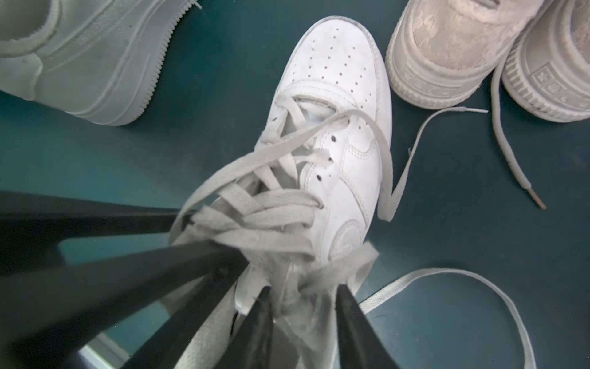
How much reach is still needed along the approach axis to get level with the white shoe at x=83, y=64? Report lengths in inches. 4.9
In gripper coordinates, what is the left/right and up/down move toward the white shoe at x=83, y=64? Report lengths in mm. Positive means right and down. [-175, -92]
